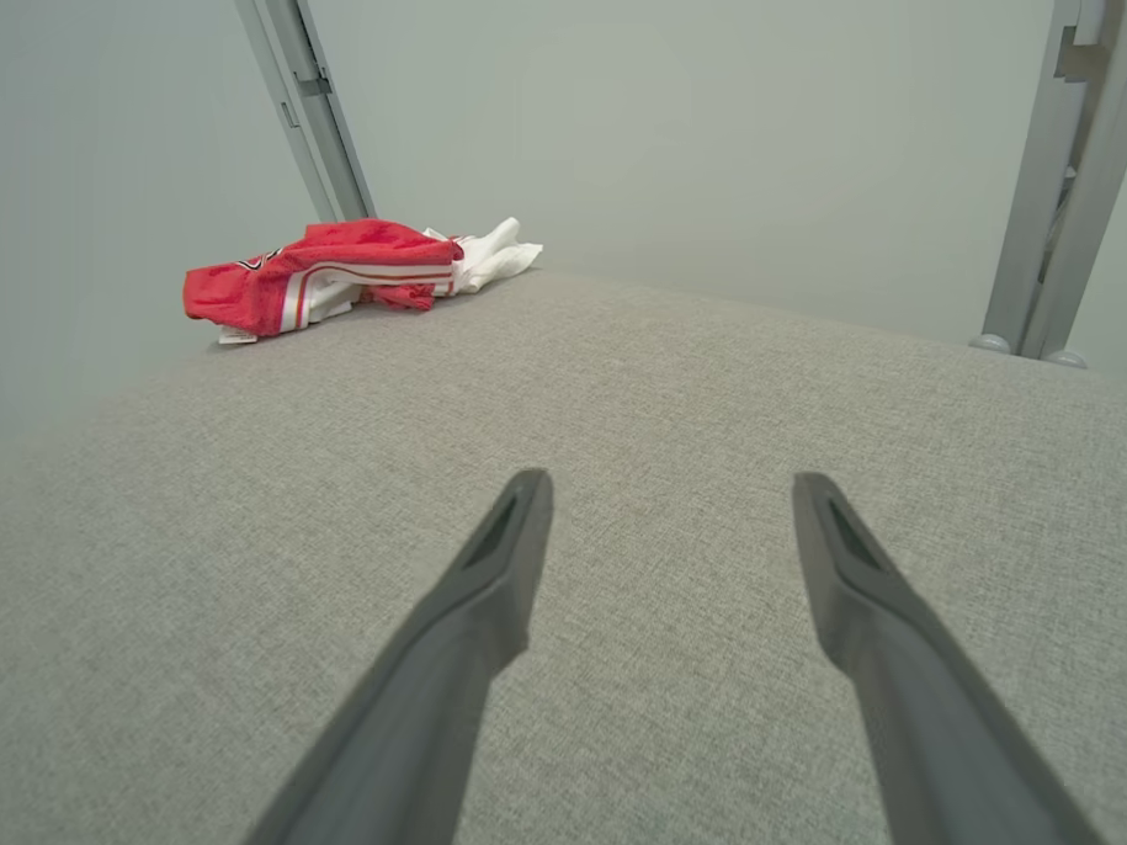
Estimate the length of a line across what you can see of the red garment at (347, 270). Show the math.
Physical size ≈ 20.1 cm
Opposite edges: (182, 298), (461, 251)
Size in pixels = √((461 - 182)² + (298 - 251)²) = 283 px
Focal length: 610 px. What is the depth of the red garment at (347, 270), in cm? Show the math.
Depth = focal length · physical size / size in pixels = 610 · 20.1 / 283 = 43.3 cm
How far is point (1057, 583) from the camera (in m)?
0.195
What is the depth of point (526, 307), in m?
0.432
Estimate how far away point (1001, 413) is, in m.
0.279
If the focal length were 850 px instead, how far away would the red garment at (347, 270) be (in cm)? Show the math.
Depth = focal length · physical size / size in pixels = 850 · 20.1 / 283 = 60.4 cm
